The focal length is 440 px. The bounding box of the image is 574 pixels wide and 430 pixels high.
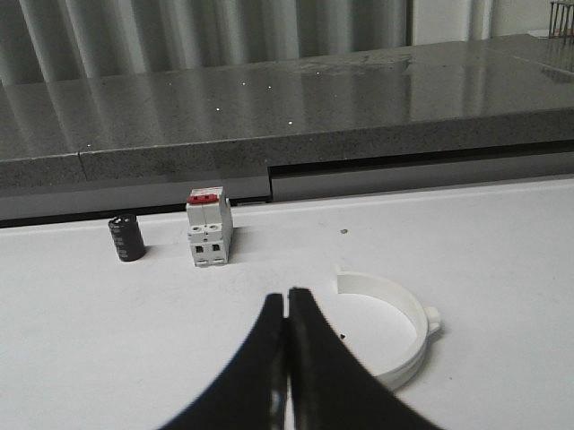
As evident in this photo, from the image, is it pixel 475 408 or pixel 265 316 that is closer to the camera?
pixel 265 316

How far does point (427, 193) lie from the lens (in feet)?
1.855

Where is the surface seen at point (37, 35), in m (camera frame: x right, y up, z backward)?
(-0.548, 0.376, -0.989)

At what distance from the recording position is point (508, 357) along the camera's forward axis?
0.324 metres

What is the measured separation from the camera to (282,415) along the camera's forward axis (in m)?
0.063

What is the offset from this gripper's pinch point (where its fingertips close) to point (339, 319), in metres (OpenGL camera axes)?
(0.044, -0.066, -0.261)

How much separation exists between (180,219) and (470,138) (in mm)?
372

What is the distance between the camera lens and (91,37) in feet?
3.270

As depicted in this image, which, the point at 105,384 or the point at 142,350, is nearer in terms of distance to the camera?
the point at 105,384

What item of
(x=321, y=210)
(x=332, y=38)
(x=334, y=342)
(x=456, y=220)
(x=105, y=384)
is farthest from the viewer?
(x=332, y=38)

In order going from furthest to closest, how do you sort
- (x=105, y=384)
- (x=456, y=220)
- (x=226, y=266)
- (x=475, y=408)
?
(x=456, y=220)
(x=226, y=266)
(x=105, y=384)
(x=475, y=408)

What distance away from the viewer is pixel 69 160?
1.791 ft

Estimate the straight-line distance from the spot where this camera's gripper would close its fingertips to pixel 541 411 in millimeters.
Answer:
252

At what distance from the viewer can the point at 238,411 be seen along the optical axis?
0.065m

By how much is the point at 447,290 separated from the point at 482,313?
0.038 m

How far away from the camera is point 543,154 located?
56.1cm

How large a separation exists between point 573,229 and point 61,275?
1.797 ft

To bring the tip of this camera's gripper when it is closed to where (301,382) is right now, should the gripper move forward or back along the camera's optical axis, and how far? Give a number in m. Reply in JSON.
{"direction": "back", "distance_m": 0.032}

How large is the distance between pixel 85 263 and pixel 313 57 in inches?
27.96

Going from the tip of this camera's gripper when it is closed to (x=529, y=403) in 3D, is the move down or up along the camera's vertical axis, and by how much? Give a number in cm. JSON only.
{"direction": "down", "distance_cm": 9.7}

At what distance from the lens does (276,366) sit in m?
0.080

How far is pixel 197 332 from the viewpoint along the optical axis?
380 millimetres

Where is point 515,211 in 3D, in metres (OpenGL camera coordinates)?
(0.263, -0.008, -0.507)

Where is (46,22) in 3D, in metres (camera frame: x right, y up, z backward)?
(-0.527, 0.403, -0.987)

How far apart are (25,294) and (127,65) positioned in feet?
2.342

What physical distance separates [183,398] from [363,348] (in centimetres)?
14.0

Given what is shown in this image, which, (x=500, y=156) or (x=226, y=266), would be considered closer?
(x=226, y=266)
